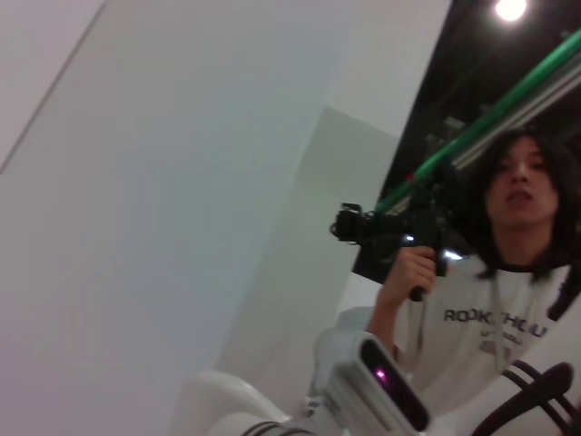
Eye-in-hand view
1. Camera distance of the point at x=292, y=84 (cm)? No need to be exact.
96 cm
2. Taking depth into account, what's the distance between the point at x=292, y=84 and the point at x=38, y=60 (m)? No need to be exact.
0.40 m
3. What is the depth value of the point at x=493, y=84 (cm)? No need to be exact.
427 cm
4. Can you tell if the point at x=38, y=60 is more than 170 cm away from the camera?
no
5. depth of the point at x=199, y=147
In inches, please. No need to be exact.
35 in
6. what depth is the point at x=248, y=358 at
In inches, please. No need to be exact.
67 in
